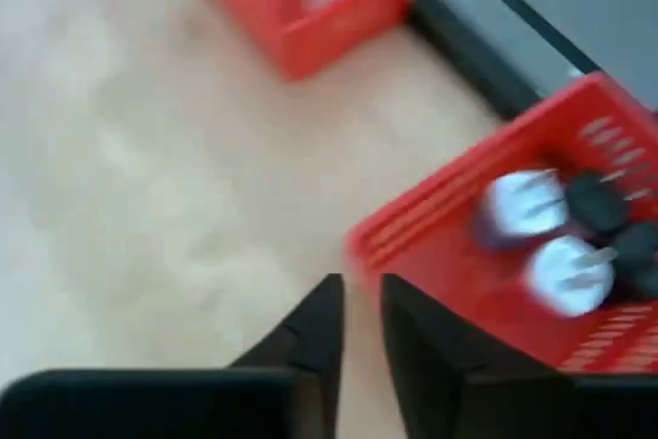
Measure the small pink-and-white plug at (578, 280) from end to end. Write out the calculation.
True size ≈ 3.4 cm
Endpoints: (529, 261), (609, 292)
Size in pixels = √((609 - 529)² + (292 - 261)²) = 86 px
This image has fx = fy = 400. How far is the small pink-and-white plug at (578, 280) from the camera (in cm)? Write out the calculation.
Distance from the camera = focal length · true size / size in pixels = 400 · 3.4 / 86 = 15.8 cm
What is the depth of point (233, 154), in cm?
22.2
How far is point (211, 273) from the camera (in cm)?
19.9
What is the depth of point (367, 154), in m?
0.226
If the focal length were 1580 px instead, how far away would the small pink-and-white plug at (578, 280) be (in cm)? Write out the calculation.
Distance from the camera = focal length · true size / size in pixels = 1580 · 3.4 / 86 = 62.5 cm
